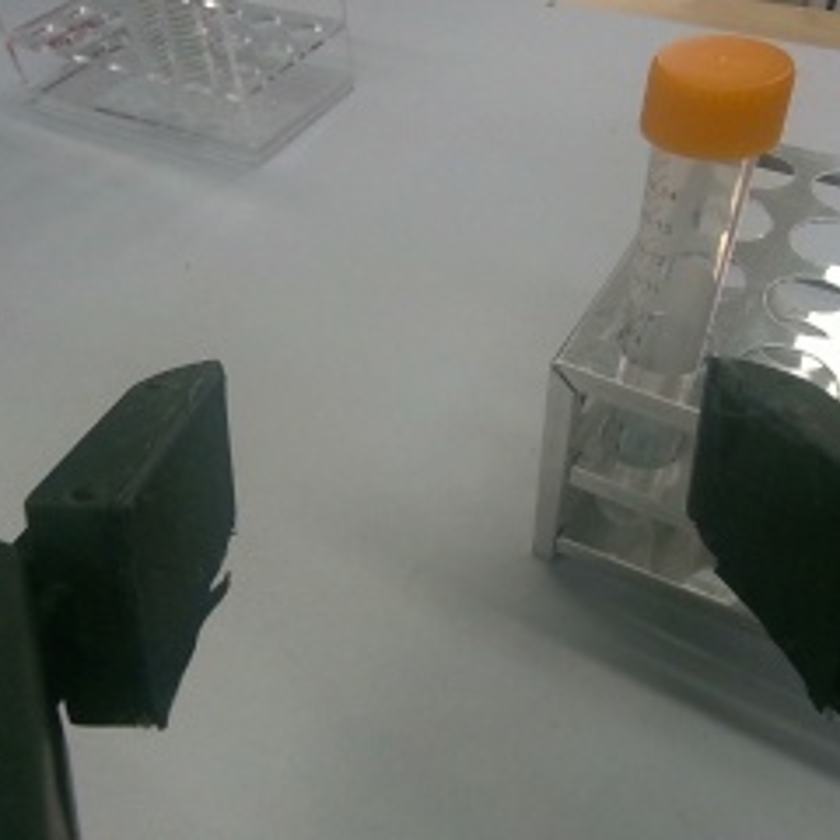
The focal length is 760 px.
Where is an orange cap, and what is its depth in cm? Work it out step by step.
Pixel: (722, 78)
Opposite edges: (647, 83), (784, 111)
Size in pixels = √((784 − 647)² + (111 − 83)²) = 140 px
Actual size ≈ 2.0 cm
Depth = focal length × actual size ÷ size in pixels = 760 × 2.0 ÷ 140 = 10.9 cm
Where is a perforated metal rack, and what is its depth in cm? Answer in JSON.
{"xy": [838, 215], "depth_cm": 17.4}
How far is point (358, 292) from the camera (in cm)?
28.1
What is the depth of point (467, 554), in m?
0.207
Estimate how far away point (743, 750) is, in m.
0.170
